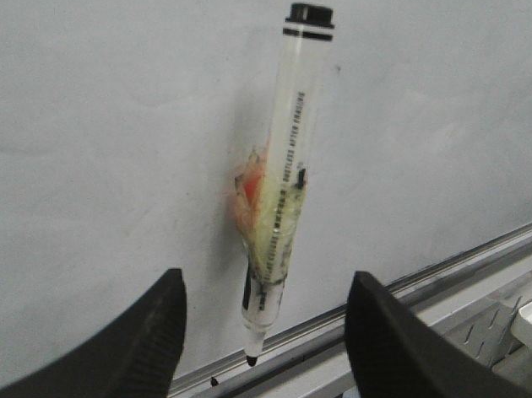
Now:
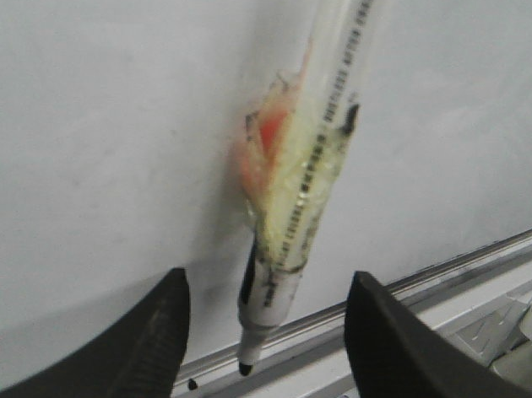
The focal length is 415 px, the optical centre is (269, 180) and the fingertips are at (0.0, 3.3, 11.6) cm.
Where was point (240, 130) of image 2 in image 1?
[232, 187]
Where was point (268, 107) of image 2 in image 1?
[249, 172]
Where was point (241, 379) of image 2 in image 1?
[253, 378]
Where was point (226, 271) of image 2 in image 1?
[233, 289]
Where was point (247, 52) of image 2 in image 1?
[231, 138]
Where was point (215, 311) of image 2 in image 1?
[228, 321]
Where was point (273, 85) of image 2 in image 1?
[250, 157]
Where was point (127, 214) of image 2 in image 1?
[159, 251]
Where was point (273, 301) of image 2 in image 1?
[265, 306]
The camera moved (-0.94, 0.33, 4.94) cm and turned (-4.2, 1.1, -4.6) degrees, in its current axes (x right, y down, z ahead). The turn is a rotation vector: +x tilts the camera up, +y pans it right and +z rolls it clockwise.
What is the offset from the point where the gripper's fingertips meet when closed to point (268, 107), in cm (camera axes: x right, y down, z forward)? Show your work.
In image 1: (249, 172)
Lens distortion: small
Without the rotation = (249, 172) rotated by (4.2, -1.1, 4.6) degrees = (243, 140)
Parallax in y = 140 - 107 = 33 px
Pixels from centre = 140 - 180 = -40 px
Depth = (focal length · move down - pixels from centre · move ahead) / parallax = (415 · 0.33 - (-40) · 4.94) / 33 = (136.95 - (-197.6)) / 33 = 334.55 / 33 = 10.1 cm
Right of the camera = (x - centre x) · depth / focal length = (268 - 269) · 10.1 / 415 = 0.0 cm
Down from the camera = (y - centre y) · depth / focal length = (107 - 180) · 10.1 / 415 = -1.8 cm
Offset = (right, down, depth) - fingertips = (0.0, -1.8, 10.1) - (0.0, 3.3, 11.6) = (0.0, -5.1, -1.5) cm
If I closed now, would that point be between the fingertips? no
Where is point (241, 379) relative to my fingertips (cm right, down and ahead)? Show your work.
In image 1: (253, 378)
Lens distortion: small
Without the rotation = (253, 378) rotated by (4.2, -1.1, 4.6) degrees = (231, 340)
Parallax in y = 340 - 379 = -39 px
Pixels from centre = 340 - 180 = 160 px
Depth = (focal length · move down - pixels from centre · move ahead) / parallax = (415 · 0.33 - 160 · 4.94) / (-39) = (136.95 - 790.4) / (-39) = -653.45 / (-39) = 16.8 cm
Right of the camera = (x - centre x) · depth / focal length = (241 - 269) · 16.8 / 415 = -1.1 cm
Down from the camera = (y - centre y) · depth / focal length = (379 - 180) · 16.8 / 415 = 8.1 cm
Offset = (right, down, depth) - fingertips = (-1.1, 8.1, 16.8) - (0.0, 3.3, 11.6) = (-1.1, 4.8, 5.2) cm
If I closed now, would that point be between the fingertips? no
